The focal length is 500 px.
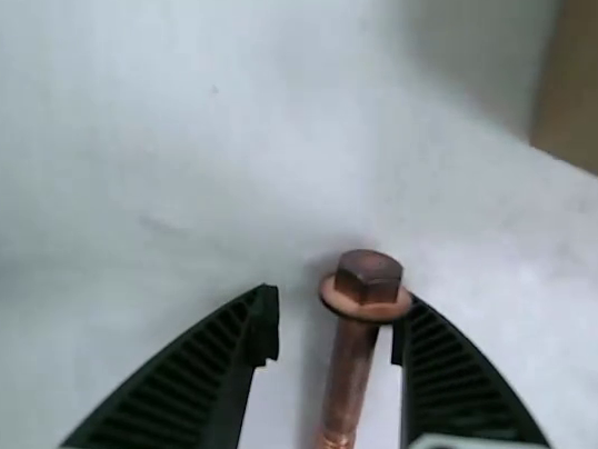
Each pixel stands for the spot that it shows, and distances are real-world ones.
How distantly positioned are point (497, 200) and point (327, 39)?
52 mm

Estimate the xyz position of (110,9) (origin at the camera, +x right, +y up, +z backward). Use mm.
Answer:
(-38, 43, -102)

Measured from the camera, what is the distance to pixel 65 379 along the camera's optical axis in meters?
0.132

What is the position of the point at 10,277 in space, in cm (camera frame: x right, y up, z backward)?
(-7.0, -1.3, -12.2)

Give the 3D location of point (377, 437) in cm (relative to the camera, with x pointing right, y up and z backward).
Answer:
(2.1, -5.7, -13.4)

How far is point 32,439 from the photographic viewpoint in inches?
5.45

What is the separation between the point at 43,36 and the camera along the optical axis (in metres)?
0.104

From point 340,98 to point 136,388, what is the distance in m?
0.071

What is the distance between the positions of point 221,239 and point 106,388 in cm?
5.3

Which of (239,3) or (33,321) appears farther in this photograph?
(33,321)

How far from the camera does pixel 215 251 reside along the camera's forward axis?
0.119m

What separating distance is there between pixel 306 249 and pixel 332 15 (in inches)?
2.00

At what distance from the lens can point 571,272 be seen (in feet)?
0.382

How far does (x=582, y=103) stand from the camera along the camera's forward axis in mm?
93

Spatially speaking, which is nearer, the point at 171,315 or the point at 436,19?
the point at 436,19

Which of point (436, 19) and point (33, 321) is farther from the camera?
point (33, 321)

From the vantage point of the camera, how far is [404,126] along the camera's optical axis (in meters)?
0.109

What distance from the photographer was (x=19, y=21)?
0.340 feet

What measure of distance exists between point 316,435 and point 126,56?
10.3 centimetres

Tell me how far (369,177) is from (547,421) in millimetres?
80

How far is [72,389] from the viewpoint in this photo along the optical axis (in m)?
0.133
